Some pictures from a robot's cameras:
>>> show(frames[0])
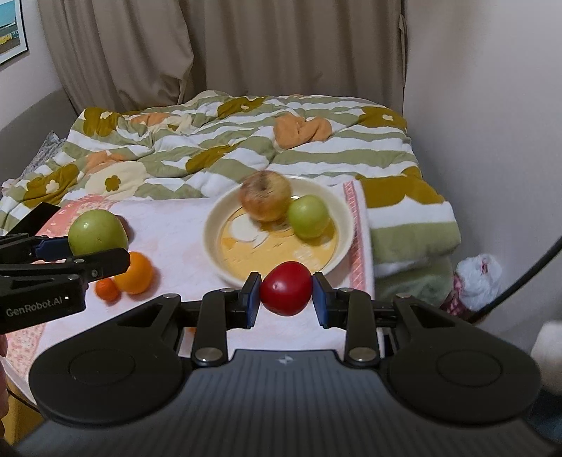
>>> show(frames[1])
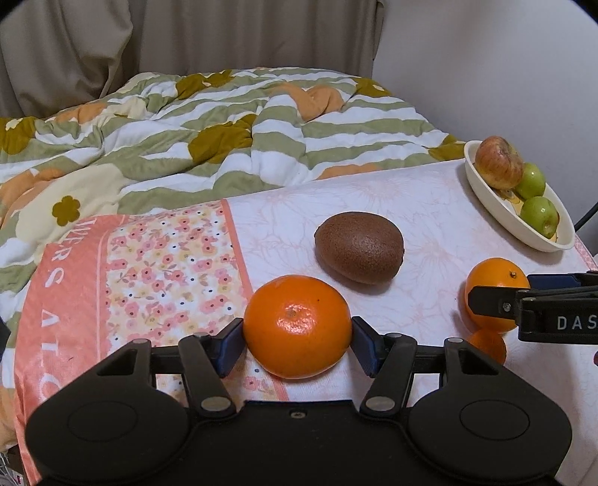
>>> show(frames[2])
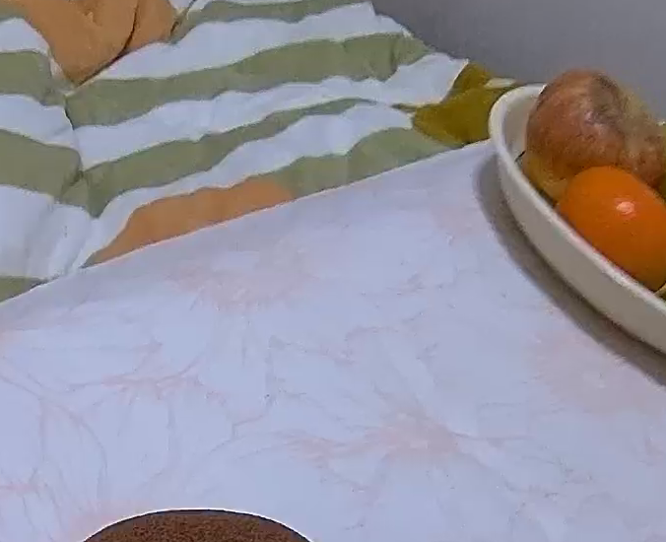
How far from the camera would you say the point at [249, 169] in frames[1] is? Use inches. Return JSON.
{"result_in": 18.9}
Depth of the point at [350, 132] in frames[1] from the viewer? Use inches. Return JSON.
{"result_in": 27.6}
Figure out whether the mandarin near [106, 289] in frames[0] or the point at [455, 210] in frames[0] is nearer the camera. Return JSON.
{"result": "mandarin near [106, 289] in frames[0]"}
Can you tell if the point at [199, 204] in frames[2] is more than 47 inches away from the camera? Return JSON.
{"result": false}
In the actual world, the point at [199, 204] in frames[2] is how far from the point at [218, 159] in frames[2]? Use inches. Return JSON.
{"result_in": 4.3}
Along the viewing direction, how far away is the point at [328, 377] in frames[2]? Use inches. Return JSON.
{"result_in": 9.4}
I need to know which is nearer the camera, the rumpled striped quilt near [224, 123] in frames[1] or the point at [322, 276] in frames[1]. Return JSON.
{"result": "point at [322, 276] in frames[1]"}
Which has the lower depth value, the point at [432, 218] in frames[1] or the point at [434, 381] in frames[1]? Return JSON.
{"result": "point at [434, 381] in frames[1]"}
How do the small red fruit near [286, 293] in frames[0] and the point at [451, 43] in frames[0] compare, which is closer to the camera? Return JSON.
{"result": "small red fruit near [286, 293] in frames[0]"}
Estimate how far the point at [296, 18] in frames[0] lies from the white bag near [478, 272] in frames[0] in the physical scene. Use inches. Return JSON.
{"result_in": 52.1}
